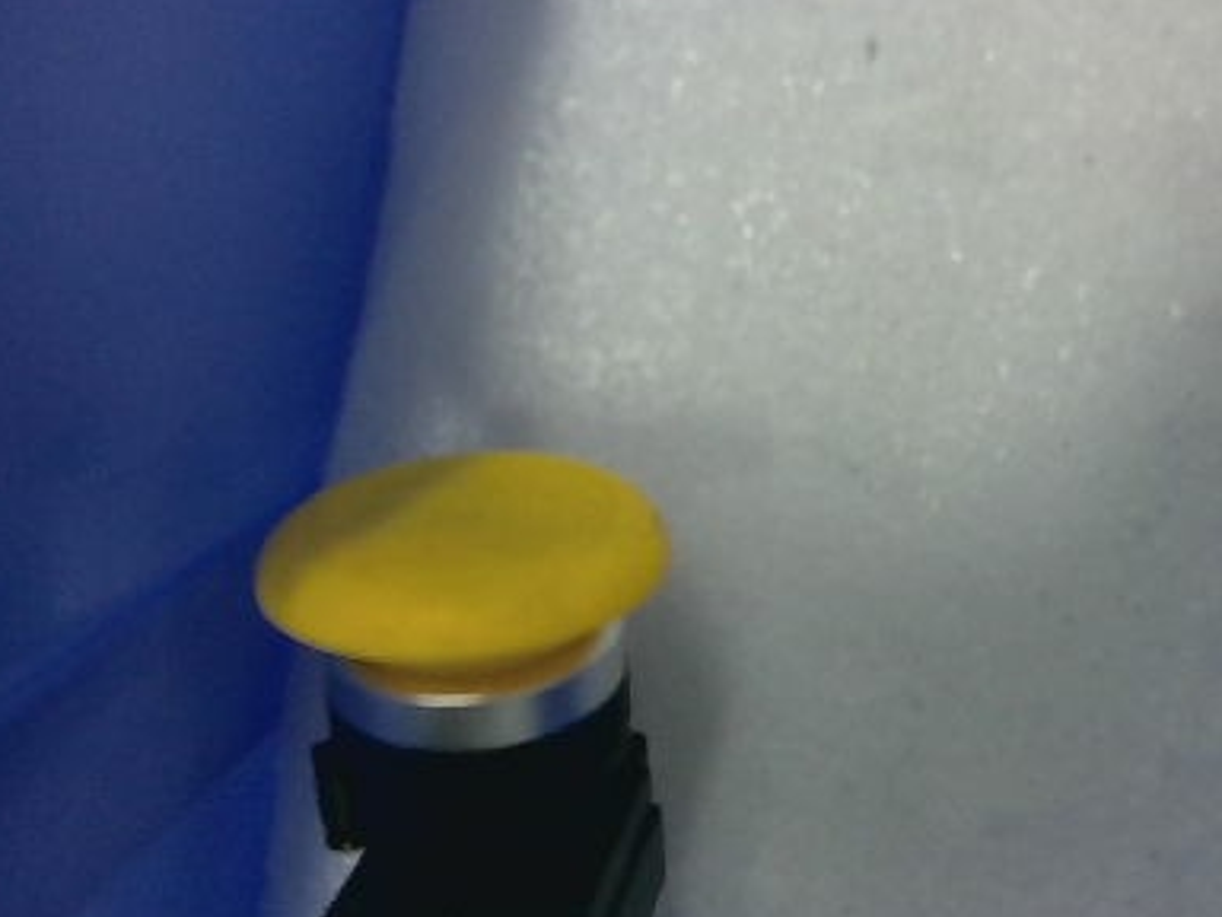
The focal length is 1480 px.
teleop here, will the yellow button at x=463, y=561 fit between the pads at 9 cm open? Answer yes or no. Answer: Yes
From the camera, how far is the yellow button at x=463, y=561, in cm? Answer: Approximately 14 cm.
